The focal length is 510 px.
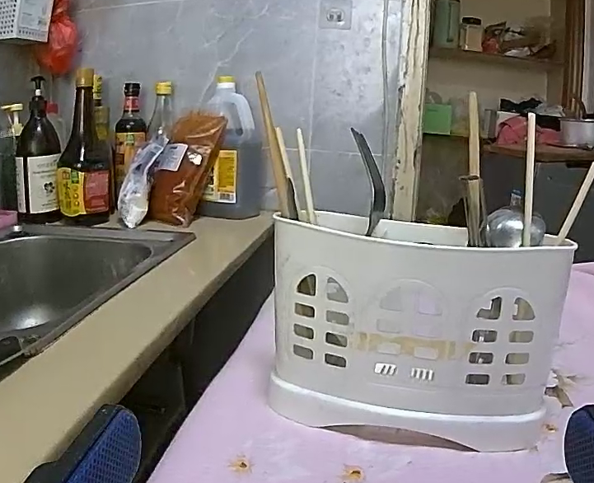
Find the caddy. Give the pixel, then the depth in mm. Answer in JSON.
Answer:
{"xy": [422, 324], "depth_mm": 269}

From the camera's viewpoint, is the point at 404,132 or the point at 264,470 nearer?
the point at 264,470

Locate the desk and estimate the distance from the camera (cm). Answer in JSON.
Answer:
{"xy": [81, 353], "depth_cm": 38.1}

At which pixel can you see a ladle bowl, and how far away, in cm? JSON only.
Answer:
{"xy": [500, 227], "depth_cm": 30.4}

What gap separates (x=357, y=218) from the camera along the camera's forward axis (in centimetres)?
34.1

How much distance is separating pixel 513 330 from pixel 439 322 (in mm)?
43

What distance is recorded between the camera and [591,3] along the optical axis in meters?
1.74

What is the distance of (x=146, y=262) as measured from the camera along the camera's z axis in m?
0.63

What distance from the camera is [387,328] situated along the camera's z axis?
0.909ft

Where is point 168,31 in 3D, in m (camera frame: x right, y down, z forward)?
(-0.261, -0.414, 0.922)

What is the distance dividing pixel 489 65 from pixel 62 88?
1801 millimetres

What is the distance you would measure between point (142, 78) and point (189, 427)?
32.40 inches

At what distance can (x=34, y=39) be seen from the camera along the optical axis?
2.665 feet

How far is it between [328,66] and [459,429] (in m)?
0.76

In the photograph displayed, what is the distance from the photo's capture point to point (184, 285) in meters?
0.55

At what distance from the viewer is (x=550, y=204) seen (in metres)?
1.22

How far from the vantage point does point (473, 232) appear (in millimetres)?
310

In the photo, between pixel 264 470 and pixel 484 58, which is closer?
pixel 264 470

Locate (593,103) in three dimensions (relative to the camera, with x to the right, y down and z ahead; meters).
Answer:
(1.231, -0.601, 1.812)

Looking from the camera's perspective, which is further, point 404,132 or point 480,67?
point 480,67

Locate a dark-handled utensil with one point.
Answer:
[377, 187]
